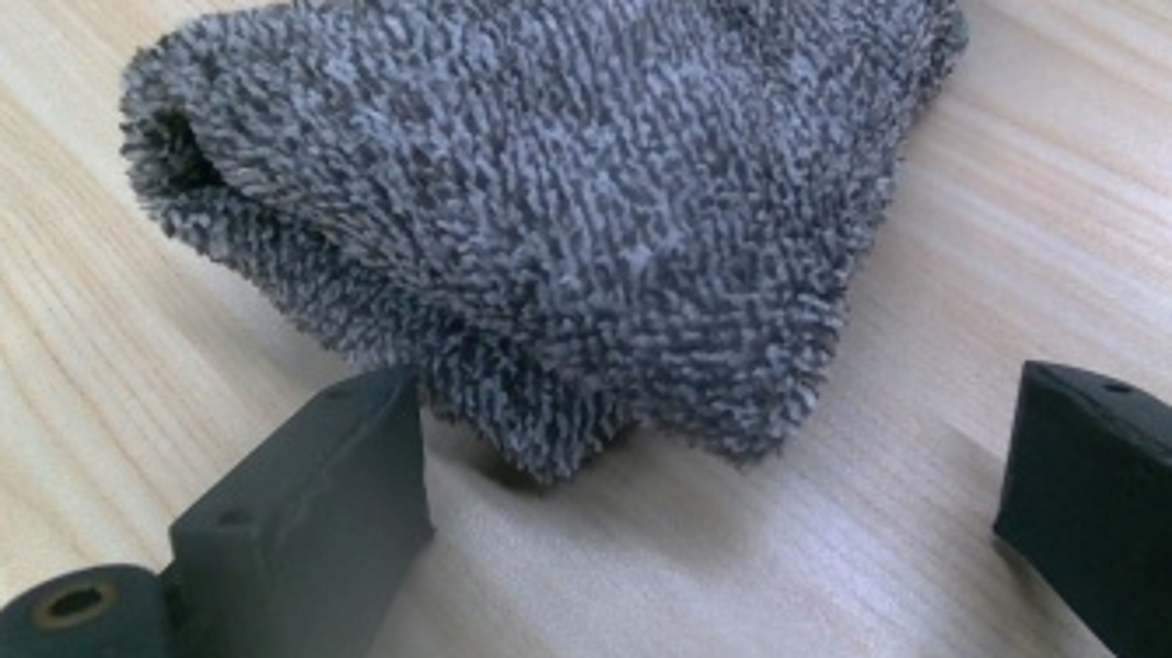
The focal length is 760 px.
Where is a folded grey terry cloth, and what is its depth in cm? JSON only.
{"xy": [575, 173], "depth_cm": 8.3}
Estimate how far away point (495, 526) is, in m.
0.103
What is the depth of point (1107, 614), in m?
0.074
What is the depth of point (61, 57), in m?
0.150
